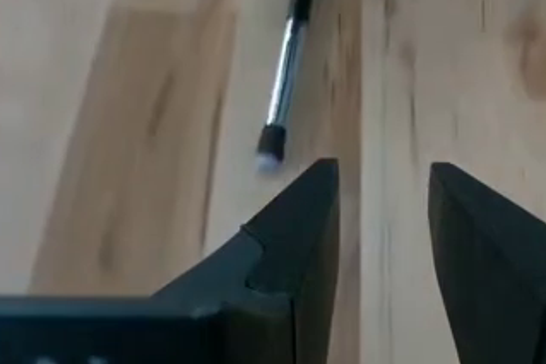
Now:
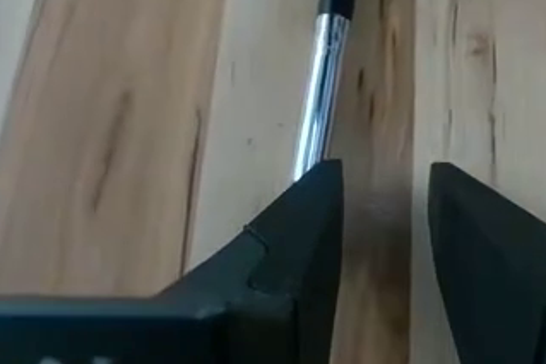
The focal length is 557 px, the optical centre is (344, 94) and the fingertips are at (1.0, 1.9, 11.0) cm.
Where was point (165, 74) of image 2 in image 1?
[195, 66]
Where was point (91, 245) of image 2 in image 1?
[143, 180]
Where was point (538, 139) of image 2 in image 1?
[442, 110]
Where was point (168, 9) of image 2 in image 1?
[198, 25]
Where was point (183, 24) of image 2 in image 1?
[208, 35]
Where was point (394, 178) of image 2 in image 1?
[348, 135]
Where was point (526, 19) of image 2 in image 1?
[434, 36]
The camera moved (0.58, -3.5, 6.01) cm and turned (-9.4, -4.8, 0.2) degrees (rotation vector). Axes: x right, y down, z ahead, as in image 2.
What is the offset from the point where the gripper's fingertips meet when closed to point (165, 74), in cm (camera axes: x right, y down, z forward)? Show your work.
In image 1: (195, 66)
Lens distortion: small
Corrected for the turn = (195, 66) rotated by (9.4, 4.8, -0.2) degrees = (241, -25)
Disparity in y = -25 − 74 = -99 px
Pixels from centre = -25 − 94 = -119 px
Depth = (focal length × move down − pixels from centre × move ahead) / disparity = (557 × (-3.5) − (-119) × 6.01) / (-99) = (-1949.5 − (-715.19)) / (-99) = -1234.31 / (-99) = 12.5 cm
Right of the camera = (x − centre x) × depth / focal length = (165 − 344) × 12.5 / 557 = -4.0 cm
Down from the camera = (y − centre y) × depth / focal length = (74 − 94) × 12.5 / 557 = -0.4 cm
Offset = (right, down, depth) − fingertips = (-4.0, -0.4, 12.5) − (1.0, 1.9, 11.0) = (-5.0, -2.3, 1.5) cm
Would the fingertips close on that exact spot? no
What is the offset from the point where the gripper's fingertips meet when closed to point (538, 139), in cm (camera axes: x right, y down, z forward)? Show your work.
In image 1: (442, 110)
Lens distortion: small
Corrected for the turn = (442, 110) rotated by (9.4, 4.8, -0.2) degrees = (492, 17)
Disparity in y = 17 − 139 = -122 px
Pixels from centre = 17 − 94 = -77 px
Depth = (focal length × move down − pixels from centre × move ahead) / disparity = (557 × (-3.5) − (-77) × 6.01) / (-122) = (-1949.5 − (-462.77)) / (-122) = -1486.73 / (-122) = 12.2 cm
Right of the camera = (x − centre x) × depth / focal length = (538 − 344) × 12.2 / 557 = 4.2 cm
Down from the camera = (y − centre y) × depth / focal length = (139 − 94) × 12.2 / 557 = 1.0 cm
Offset = (right, down, depth) − fingertips = (4.2, 1.0, 12.2) − (1.0, 1.9, 11.0) = (3.2, -0.9, 1.2) cm
Would the fingertips close on that exact spot? maybe
